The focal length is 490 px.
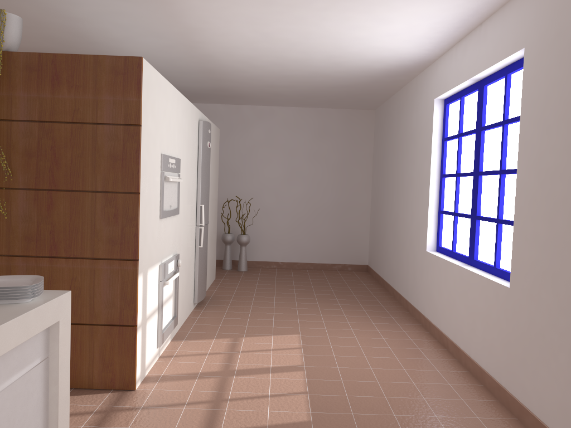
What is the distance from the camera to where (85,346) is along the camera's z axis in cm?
298

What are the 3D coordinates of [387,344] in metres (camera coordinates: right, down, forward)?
(0.85, 1.08, 4.10)

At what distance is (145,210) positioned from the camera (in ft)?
10.1

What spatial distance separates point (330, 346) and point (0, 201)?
2.57 metres

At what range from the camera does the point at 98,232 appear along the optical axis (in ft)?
9.66

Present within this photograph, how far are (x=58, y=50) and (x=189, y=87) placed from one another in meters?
1.85

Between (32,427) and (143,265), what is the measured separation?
131 cm

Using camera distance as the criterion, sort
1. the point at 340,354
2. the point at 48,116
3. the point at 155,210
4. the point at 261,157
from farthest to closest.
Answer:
the point at 261,157
the point at 340,354
the point at 155,210
the point at 48,116

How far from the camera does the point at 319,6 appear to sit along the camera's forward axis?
132 inches

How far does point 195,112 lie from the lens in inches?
185

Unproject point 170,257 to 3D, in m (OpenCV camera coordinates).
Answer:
(-0.89, 0.34, 3.84)

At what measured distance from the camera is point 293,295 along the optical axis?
229 inches

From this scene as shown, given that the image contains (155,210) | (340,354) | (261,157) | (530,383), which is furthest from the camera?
(261,157)

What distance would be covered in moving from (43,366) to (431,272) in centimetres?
344

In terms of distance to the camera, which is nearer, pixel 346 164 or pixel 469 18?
pixel 469 18

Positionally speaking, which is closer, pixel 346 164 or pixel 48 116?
pixel 48 116

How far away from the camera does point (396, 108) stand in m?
6.16

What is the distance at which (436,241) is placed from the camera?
185 inches

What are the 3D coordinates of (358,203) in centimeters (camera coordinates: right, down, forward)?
(113, -17, 767)

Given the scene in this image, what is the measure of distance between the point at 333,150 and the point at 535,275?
5144 mm

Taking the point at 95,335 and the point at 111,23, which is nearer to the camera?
the point at 95,335

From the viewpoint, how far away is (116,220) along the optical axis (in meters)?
2.94

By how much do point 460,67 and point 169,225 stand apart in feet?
8.60
